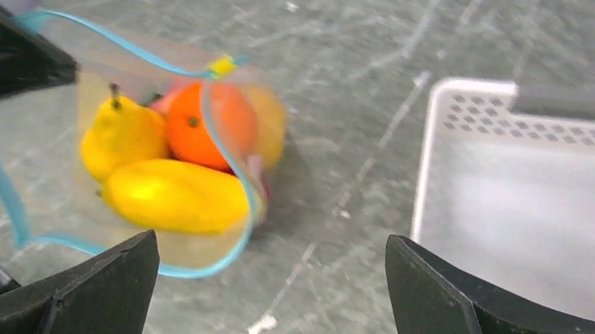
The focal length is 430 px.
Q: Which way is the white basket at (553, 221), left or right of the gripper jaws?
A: Horizontally, the white basket at (553, 221) is offset from the gripper to the right.
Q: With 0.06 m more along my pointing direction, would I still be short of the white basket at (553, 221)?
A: Yes
